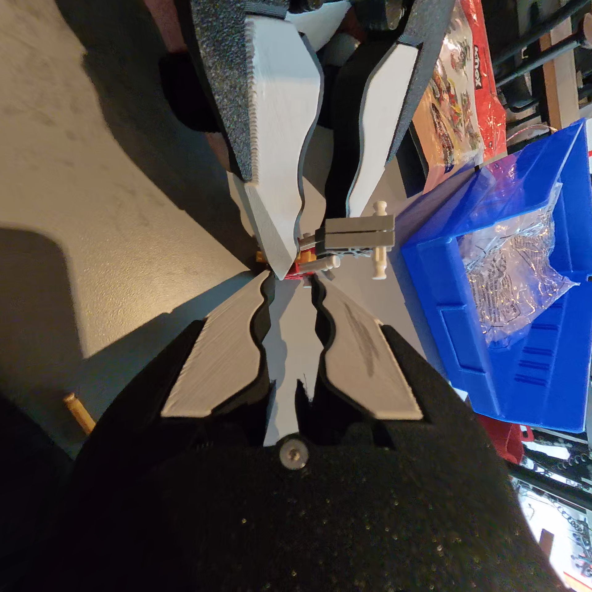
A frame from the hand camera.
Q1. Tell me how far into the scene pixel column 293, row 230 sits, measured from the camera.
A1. 4.4 inches

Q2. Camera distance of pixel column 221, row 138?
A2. 4.0 inches

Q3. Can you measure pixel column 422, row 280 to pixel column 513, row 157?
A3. 9.2 inches

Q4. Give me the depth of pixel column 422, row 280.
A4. 9.3 inches

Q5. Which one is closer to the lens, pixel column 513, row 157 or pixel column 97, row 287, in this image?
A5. pixel column 97, row 287

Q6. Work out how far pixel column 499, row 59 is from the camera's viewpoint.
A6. 35.3 inches

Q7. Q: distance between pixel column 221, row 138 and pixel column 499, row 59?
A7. 53.4 inches

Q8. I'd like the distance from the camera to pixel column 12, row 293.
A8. 3.6 inches

